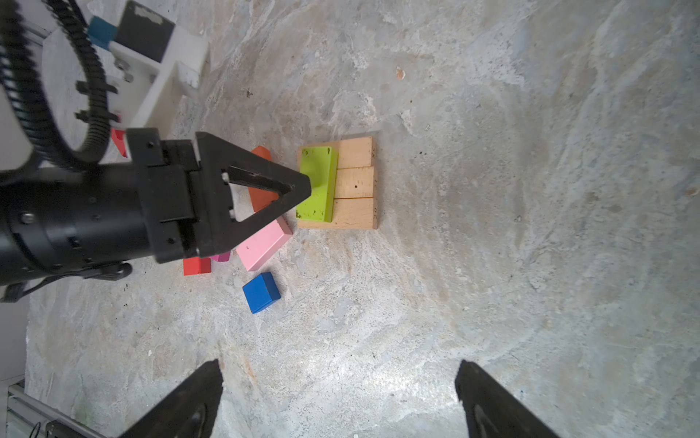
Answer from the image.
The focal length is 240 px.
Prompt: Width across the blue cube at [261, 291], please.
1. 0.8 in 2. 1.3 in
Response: 2.

